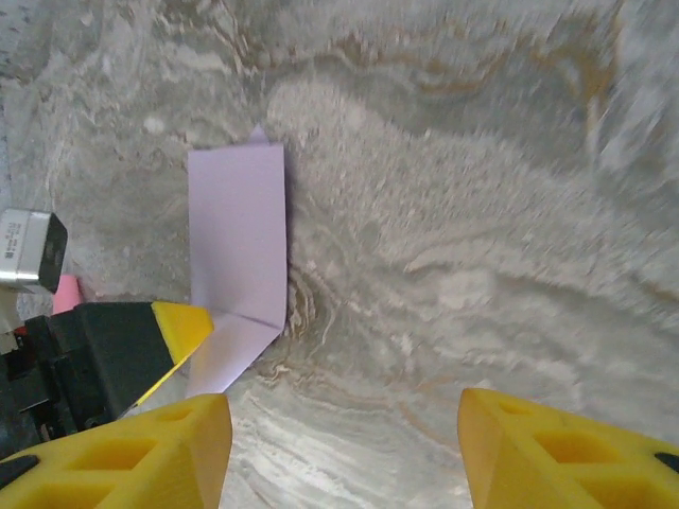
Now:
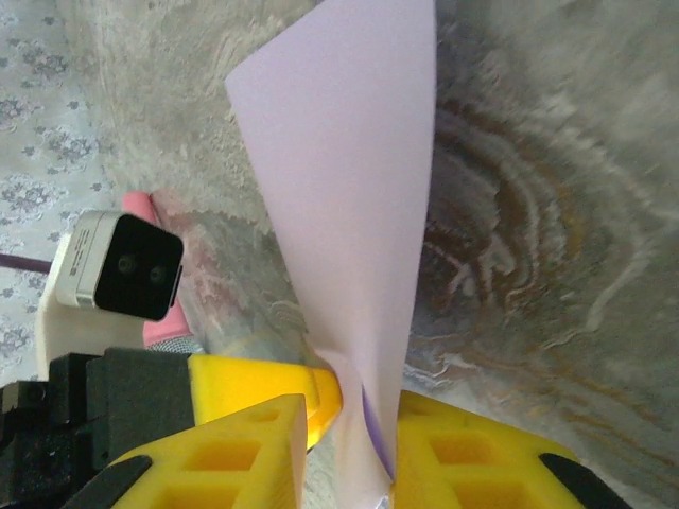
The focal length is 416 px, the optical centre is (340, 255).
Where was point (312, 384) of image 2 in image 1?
moved
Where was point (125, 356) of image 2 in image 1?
moved
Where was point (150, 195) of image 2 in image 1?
[78, 278]
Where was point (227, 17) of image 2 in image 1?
[180, 188]
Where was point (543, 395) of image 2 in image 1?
[311, 375]
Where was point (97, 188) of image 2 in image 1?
hidden
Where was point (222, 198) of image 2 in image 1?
[154, 286]
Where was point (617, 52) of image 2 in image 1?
[324, 252]
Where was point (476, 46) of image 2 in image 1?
[290, 238]
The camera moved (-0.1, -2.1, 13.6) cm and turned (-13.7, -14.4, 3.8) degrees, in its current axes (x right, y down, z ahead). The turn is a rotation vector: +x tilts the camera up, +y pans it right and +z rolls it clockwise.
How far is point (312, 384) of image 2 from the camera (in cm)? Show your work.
In image 1: it moved, so can't triangulate
Depth ≈ 13.7 cm
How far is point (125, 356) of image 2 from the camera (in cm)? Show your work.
In image 1: it moved, so can't triangulate
Depth ≈ 13.2 cm
